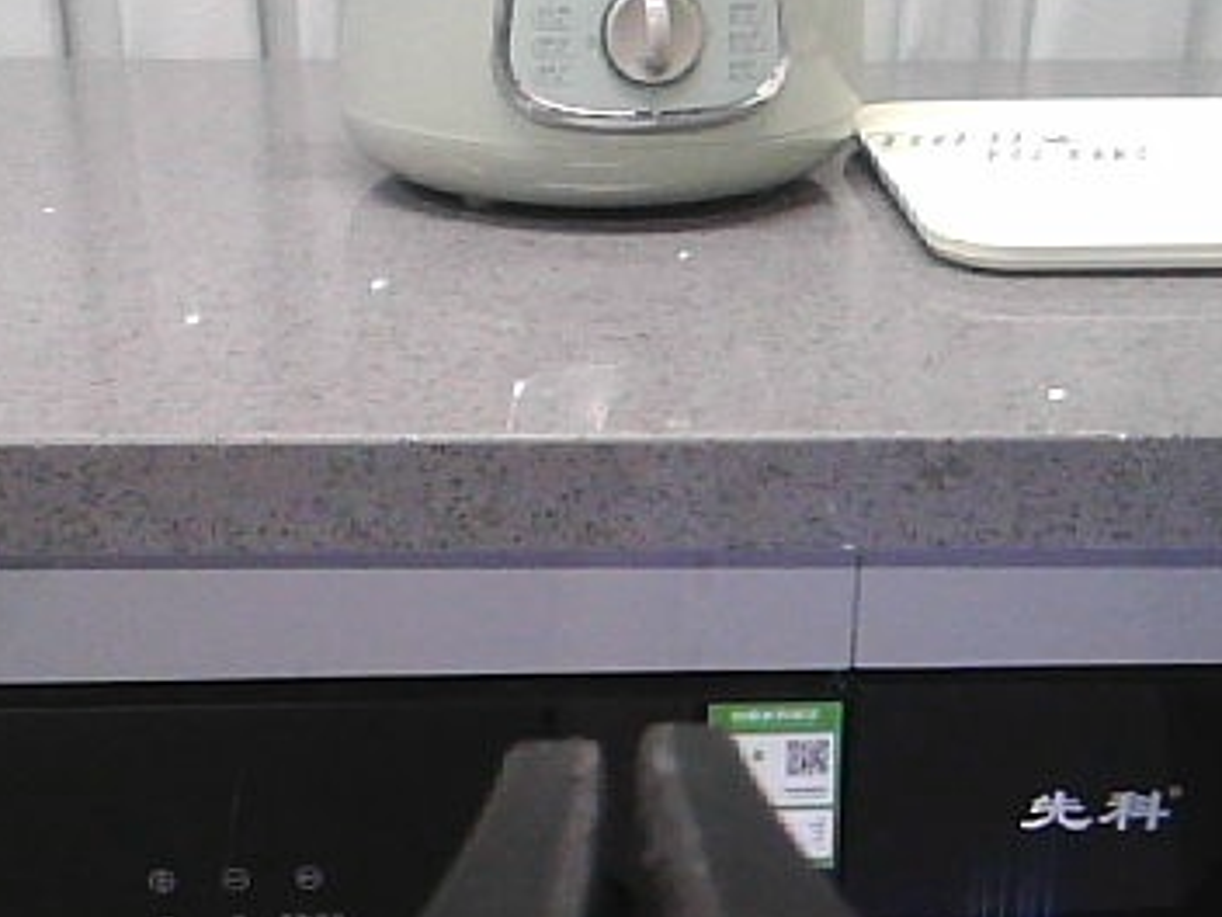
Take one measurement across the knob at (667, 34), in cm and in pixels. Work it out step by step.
Physical size ≈ 3.9 cm
Edge pixels: (605, 34), (702, 34)
Size in the image = 702 − 605 = 97 px
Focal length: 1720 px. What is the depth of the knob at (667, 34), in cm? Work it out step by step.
Distance from the camera = focal length × physical size / size in the image = 1720 × 3.9 / 97 = 69.2 cm
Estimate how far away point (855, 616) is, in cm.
55.2
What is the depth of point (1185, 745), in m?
0.578
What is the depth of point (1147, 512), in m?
0.530
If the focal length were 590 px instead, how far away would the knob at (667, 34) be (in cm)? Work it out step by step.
Distance from the camera = focal length × physical size / size in the image = 590 × 3.9 / 97 = 23.7 cm
